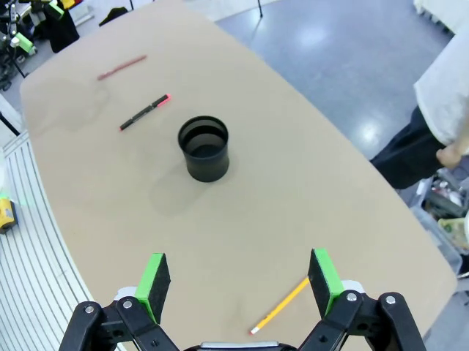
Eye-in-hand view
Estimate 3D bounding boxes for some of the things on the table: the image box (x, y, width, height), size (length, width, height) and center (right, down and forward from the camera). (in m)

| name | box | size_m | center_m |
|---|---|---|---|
| black cup | [178, 116, 51, 66] | [0.090, 0.082, 0.096] | [-0.049, -0.042, 0.468] |

